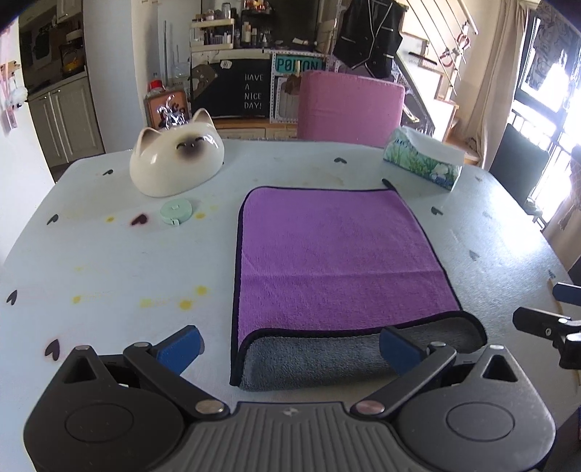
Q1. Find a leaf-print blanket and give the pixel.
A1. No leaf-print blanket in view, so I can't say.

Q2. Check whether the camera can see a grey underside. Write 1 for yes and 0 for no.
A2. 1

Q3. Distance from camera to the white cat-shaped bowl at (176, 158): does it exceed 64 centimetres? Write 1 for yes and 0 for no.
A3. 0

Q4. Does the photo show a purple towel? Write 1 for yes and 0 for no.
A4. 1

